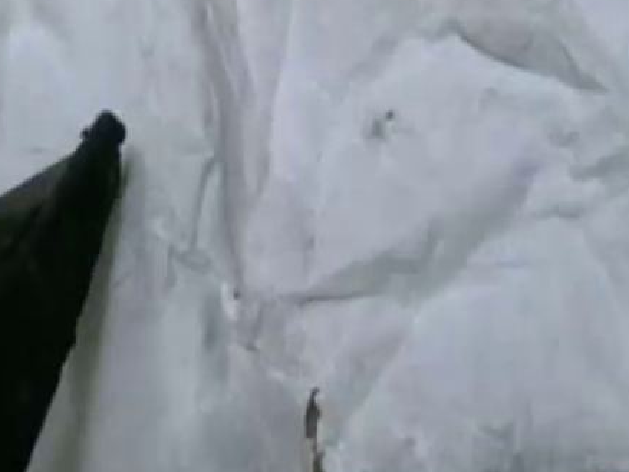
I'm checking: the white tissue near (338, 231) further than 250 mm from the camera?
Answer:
No
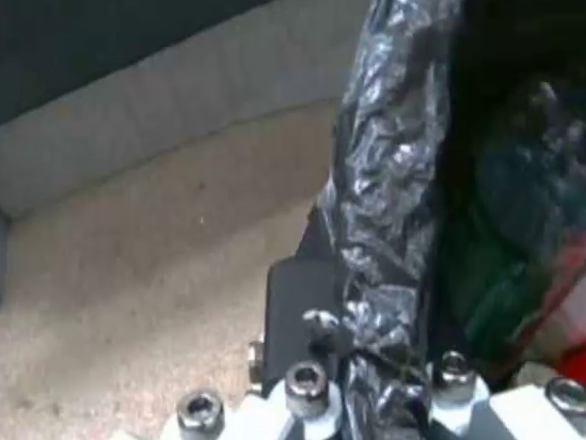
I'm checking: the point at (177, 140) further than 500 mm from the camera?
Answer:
Yes
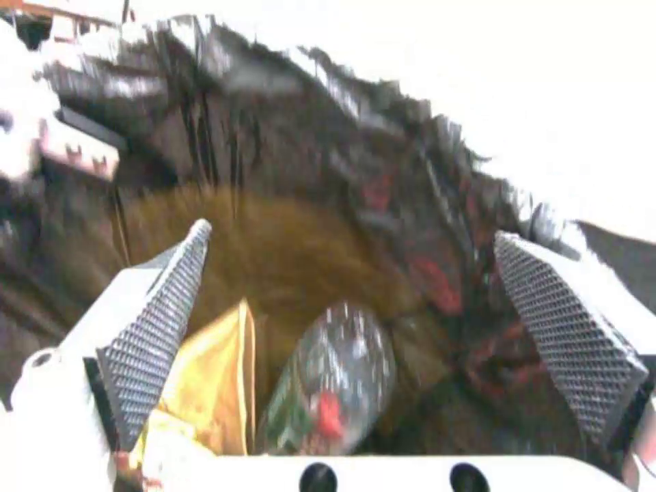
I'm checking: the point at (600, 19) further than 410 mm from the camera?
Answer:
No
